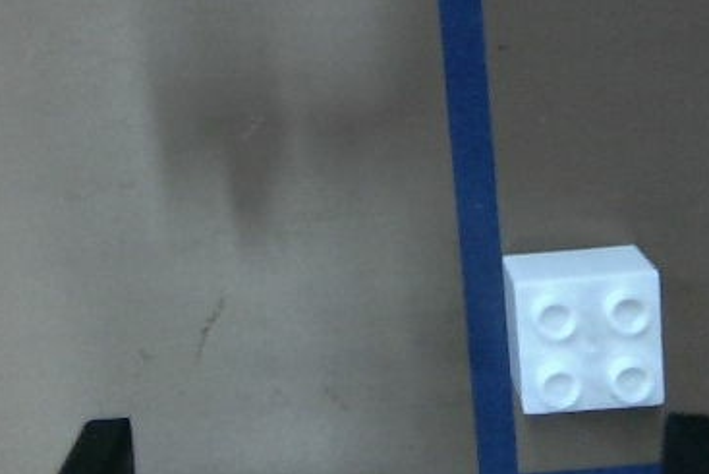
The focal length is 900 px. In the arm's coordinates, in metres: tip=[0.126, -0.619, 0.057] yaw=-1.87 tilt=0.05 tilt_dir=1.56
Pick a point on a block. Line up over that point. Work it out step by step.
Block: pixel (584, 306)
Going straight down, the gripper lands at: (398, 305)
Gap right in the picture: about 0.041 m
Gap up in the picture: about 0.006 m
Picture right, in the arm's axes = (cos(yaw), sin(yaw)) = (cos(-1.87), sin(-1.87)) = (-0.295, -0.956)
Picture up, in the arm's axes = (-sin(yaw), cos(yaw)) = (0.956, -0.295)
Move = gap right * picture right + gap up * picture up = 0.041 * (-0.295, -0.956) + 0.006 * (0.956, -0.295) = (-0.006, -0.041) m
New position = tip + move = (0.126, -0.619) + (-0.006, -0.041) = (0.120, -0.660) m
Length of the move = sqrt((-0.006)^2 + (-0.041)^2) = 0.041 m
Lined up to begin with (within 0.02 m)? 0.041 >= 0.02, so no
